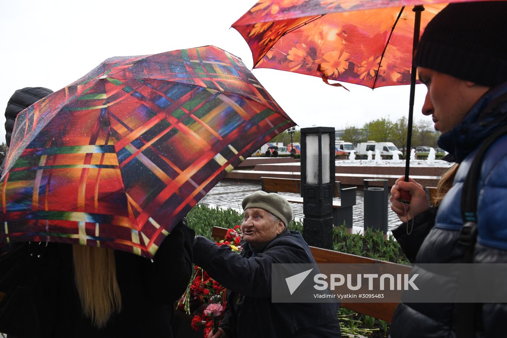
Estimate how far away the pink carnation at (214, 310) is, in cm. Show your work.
Endpoints: (203, 310), (223, 310)
Real size ≈ 11.9 cm
Size in pixels = 223 - 203 = 20 px
Focal length ≈ 410 px
Distance from the camera = focal length · real size / size in pixels = 410 · 11.9 / 20 = 243.9 cm
